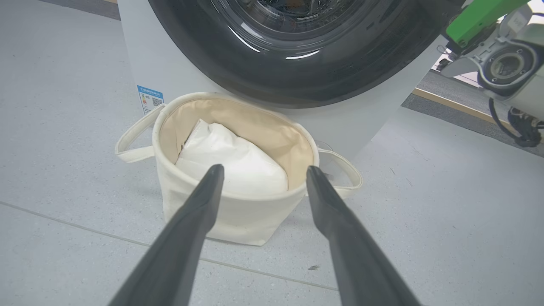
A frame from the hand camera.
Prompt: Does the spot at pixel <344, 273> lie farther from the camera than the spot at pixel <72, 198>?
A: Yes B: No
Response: B

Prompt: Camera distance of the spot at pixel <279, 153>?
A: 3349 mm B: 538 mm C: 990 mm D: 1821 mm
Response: B

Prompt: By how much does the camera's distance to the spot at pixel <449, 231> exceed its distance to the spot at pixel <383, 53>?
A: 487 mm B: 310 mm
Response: B

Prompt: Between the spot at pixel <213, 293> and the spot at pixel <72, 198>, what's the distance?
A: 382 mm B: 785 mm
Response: A

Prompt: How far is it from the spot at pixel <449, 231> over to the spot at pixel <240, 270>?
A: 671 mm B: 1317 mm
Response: A

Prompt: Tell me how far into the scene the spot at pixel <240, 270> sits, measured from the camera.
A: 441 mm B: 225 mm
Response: A

